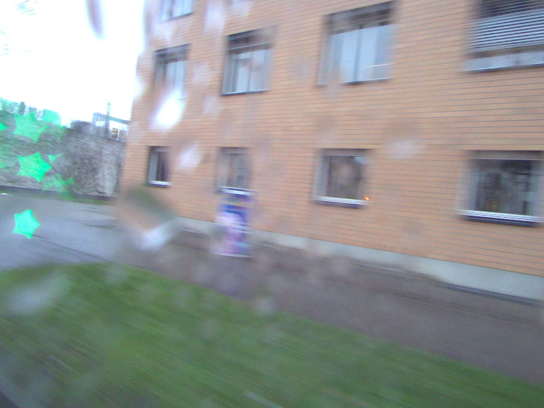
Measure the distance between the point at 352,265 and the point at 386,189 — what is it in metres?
2.09

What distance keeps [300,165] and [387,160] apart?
8.20 ft

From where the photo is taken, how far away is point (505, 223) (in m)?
7.34

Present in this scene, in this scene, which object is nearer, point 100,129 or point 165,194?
point 165,194

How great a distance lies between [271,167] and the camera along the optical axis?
10.5 meters

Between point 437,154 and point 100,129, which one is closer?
point 437,154

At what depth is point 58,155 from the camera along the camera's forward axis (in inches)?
1125

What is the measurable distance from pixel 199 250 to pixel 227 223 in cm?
105

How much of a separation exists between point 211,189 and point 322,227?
14.1 feet

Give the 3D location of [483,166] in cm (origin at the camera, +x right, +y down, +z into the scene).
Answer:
(724, -122, 1164)

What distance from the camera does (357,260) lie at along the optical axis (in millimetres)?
8932

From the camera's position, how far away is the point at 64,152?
29.0 meters

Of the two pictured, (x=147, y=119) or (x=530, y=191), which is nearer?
(x=530, y=191)

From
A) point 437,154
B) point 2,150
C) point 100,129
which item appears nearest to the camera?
point 437,154

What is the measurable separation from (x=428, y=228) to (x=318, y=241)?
2861 mm

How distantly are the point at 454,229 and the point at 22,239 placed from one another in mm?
9763

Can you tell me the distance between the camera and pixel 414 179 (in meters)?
8.38

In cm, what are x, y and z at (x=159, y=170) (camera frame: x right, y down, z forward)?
(-476, -137, 1416)

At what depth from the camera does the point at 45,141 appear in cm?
2761

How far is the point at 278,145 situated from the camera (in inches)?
411

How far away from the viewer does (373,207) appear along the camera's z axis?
29.0 feet

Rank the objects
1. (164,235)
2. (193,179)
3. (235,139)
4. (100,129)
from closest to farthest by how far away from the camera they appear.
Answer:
(164,235) < (235,139) < (193,179) < (100,129)

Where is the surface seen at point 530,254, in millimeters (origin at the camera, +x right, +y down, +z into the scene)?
(5448, 1027, 7151)
